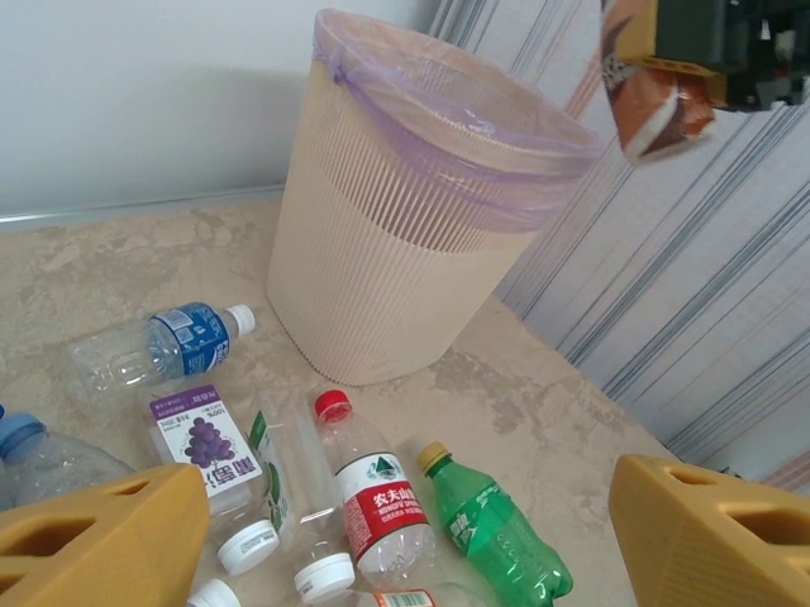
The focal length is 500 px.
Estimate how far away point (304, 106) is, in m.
0.45
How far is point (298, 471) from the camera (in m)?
0.37
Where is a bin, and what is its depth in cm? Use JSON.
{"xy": [432, 165], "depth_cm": 35.5}
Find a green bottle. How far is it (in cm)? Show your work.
Pixel: (527, 574)
Endpoints: (460, 548), (515, 506)
Apparent size = √((515 - 460)² + (548 - 506)²) = 69 px
Physical size ≈ 5.9 cm
Depth = focal length · physical size / apparent size = 500 · 5.9 / 69 = 42.8 cm
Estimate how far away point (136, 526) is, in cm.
7.2
